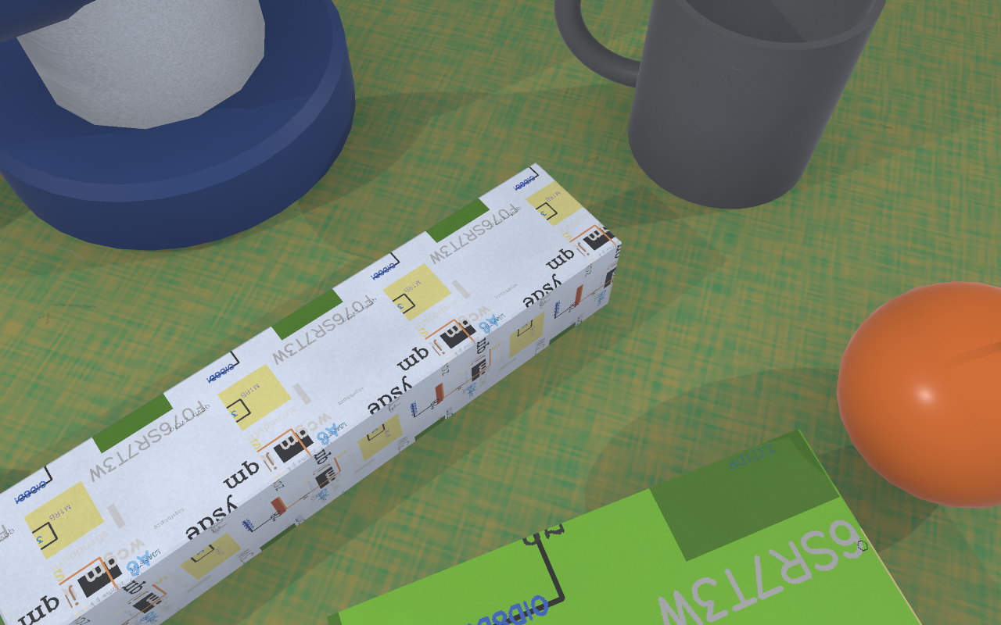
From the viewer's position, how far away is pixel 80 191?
272mm

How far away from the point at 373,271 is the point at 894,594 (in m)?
0.164

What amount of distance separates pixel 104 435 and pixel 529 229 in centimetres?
13.4

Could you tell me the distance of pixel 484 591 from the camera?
0.683 feet

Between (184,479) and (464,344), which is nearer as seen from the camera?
(184,479)

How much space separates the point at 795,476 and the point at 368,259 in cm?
15.9

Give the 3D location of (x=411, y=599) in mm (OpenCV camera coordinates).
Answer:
(-22, 71, 207)

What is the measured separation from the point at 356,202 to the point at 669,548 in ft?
0.559

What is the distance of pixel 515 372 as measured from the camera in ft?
0.907

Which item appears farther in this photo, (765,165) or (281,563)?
(765,165)

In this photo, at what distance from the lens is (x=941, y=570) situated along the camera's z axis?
0.802 ft

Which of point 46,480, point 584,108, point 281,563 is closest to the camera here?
point 46,480

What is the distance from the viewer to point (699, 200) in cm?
31.1

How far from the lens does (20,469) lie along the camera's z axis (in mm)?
258

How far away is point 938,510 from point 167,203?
0.852ft

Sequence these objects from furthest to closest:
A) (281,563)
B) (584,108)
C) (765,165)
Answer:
1. (584,108)
2. (765,165)
3. (281,563)

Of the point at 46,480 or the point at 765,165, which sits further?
the point at 765,165

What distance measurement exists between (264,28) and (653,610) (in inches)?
9.43

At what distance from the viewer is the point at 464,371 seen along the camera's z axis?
0.818 ft

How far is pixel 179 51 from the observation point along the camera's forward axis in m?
0.264

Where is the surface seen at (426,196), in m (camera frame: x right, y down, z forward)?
(-0.028, -0.043, 0.314)

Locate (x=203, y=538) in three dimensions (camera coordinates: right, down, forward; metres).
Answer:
(-0.076, 0.058, 0.215)

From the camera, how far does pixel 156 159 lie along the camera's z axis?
27.6 centimetres
